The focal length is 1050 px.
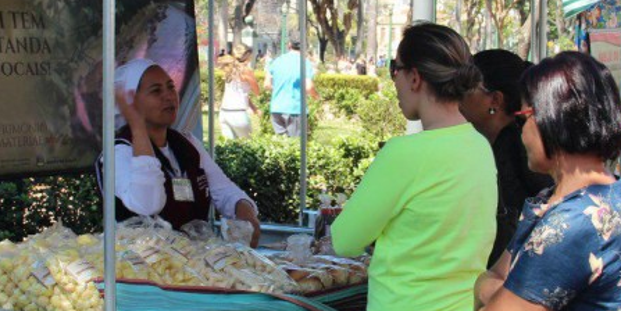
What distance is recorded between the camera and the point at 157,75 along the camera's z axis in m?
4.93

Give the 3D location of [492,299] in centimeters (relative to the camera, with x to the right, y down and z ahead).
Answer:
(46, 36, 264)

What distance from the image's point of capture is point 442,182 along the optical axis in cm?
316

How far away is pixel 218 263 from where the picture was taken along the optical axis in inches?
155

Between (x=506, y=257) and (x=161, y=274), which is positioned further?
(x=161, y=274)

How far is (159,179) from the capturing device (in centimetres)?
470

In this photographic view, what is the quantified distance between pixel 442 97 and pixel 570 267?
0.92 meters

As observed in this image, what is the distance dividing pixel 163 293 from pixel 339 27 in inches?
1807

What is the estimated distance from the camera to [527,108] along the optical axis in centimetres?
270

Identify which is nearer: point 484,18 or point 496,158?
point 496,158

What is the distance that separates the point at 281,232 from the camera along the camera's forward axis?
6.10m

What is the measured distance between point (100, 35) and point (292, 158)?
4027 mm

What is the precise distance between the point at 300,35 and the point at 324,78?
25.3 metres

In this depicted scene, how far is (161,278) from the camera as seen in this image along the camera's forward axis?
379 cm

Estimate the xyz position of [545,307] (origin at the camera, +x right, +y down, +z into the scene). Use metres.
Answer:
(0.56, 0.36, 2.51)

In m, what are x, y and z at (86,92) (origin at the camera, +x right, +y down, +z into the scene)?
(-1.21, -0.34, 5.70)

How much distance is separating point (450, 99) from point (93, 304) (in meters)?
1.36

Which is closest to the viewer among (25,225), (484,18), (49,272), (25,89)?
(49,272)

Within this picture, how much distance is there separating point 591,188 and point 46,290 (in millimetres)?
1952

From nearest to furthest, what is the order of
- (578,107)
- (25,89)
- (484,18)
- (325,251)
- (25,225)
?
1. (578,107)
2. (325,251)
3. (25,89)
4. (25,225)
5. (484,18)

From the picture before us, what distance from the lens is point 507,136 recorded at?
13.3 feet

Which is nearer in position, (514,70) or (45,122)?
(514,70)

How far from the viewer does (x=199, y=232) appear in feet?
15.2
